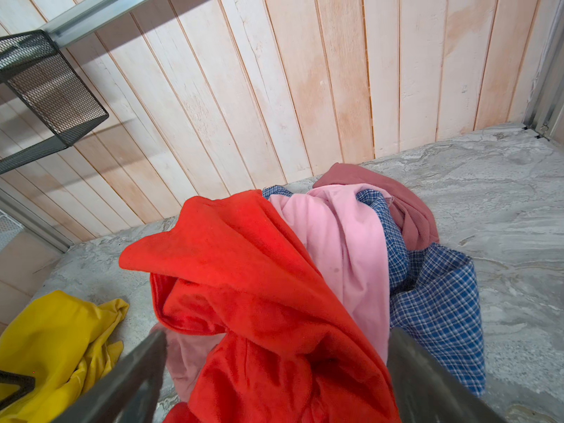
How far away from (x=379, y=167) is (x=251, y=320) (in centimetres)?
38.5

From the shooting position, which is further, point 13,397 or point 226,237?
point 13,397

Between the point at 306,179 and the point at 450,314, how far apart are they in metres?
0.358

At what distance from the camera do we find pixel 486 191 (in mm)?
352

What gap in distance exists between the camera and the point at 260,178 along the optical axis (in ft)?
1.768

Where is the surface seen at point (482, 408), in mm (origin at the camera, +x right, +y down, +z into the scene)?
(50, 46, 60)

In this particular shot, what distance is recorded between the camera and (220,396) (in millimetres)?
178

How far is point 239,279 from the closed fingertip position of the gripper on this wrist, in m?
0.086

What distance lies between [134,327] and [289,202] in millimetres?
365

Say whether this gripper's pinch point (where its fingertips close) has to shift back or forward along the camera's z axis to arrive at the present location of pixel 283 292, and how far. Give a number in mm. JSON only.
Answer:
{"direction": "forward", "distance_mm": 72}

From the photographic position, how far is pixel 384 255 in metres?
0.240

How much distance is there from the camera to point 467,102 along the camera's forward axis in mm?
424

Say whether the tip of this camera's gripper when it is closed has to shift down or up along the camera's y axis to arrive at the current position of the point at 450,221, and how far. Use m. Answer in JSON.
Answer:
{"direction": "up", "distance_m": 0.036}

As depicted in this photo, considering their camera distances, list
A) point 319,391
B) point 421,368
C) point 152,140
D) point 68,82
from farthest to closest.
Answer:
1. point 152,140
2. point 68,82
3. point 319,391
4. point 421,368

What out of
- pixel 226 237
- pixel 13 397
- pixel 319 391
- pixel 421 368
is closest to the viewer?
pixel 421 368

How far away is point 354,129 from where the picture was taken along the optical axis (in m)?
0.463

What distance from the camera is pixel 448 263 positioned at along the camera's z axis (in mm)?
206

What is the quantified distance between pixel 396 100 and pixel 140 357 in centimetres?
49.0

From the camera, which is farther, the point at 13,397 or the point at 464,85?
the point at 464,85

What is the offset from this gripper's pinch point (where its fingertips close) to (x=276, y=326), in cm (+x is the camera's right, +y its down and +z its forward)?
(-0.1, 2.7, 7.2)

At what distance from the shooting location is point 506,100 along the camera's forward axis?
1.373 feet

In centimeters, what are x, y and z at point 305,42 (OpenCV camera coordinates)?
(3.6, -25.4, 37.4)

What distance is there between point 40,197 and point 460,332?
0.874m

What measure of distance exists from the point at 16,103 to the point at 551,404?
85.0 cm

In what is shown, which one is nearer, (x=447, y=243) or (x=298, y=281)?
(x=298, y=281)

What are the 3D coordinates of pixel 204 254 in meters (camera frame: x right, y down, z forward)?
(-0.065, 0.033, 0.198)

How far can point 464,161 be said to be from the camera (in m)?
0.399
